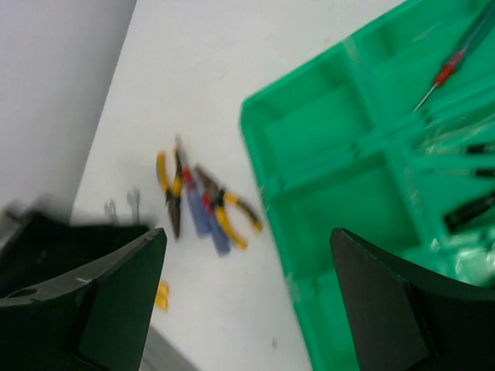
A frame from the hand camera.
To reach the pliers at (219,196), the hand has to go left.
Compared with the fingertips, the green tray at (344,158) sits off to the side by 4.0 in to the right.
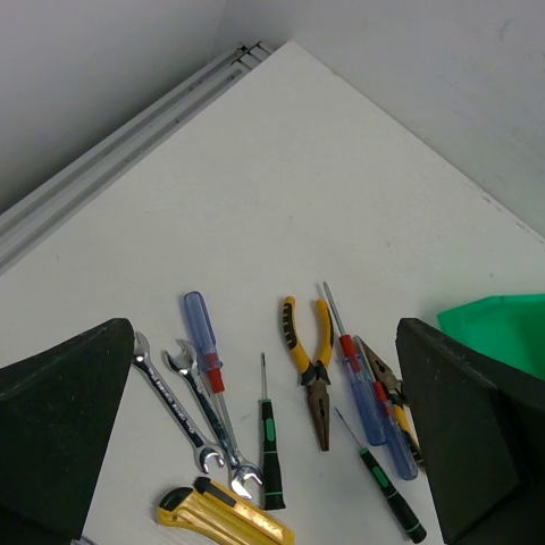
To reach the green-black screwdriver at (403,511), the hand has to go right.
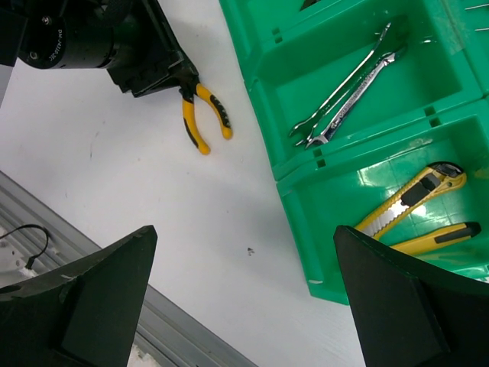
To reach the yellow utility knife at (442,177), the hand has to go right.
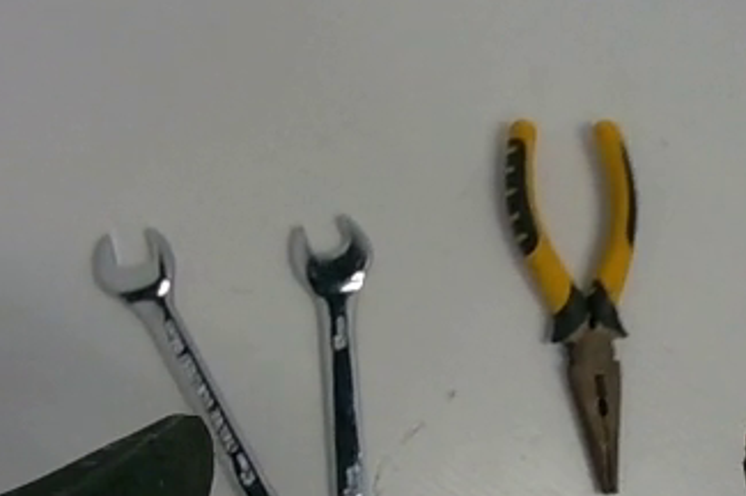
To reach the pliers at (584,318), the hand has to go right.
